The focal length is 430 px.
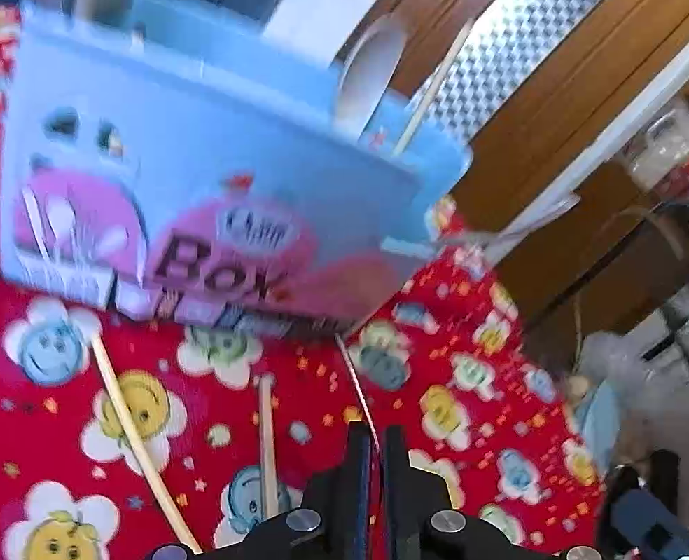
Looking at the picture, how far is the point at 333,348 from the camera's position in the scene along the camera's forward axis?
217mm

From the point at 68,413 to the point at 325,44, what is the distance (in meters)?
1.52

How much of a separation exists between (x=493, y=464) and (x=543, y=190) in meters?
1.42

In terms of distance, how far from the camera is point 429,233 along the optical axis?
8.11 inches

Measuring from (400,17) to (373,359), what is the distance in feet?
4.57

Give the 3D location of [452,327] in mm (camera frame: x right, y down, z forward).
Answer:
(83, 36, 325)

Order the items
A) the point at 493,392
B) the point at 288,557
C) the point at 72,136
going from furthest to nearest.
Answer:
1. the point at 493,392
2. the point at 72,136
3. the point at 288,557

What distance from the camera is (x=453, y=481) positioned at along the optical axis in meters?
0.19

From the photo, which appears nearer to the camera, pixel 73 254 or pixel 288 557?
pixel 288 557

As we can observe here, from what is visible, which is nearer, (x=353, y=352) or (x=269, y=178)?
(x=269, y=178)

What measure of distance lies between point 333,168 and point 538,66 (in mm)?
1430

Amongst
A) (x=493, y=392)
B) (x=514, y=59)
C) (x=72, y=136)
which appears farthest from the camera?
(x=514, y=59)

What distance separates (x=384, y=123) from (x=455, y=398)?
6.18 inches

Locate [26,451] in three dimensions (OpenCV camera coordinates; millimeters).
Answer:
(-106, 52, 105)

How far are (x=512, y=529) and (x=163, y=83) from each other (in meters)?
0.24

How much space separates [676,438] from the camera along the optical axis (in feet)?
1.39

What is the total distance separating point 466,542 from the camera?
66 millimetres

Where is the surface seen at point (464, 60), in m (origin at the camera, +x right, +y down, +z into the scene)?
(0.384, -0.748, 1.286)

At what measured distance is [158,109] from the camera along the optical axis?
0.11 m

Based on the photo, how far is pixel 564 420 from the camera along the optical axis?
11.72 inches

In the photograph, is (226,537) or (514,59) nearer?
(226,537)

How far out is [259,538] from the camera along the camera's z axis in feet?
0.23

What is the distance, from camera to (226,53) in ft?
0.51
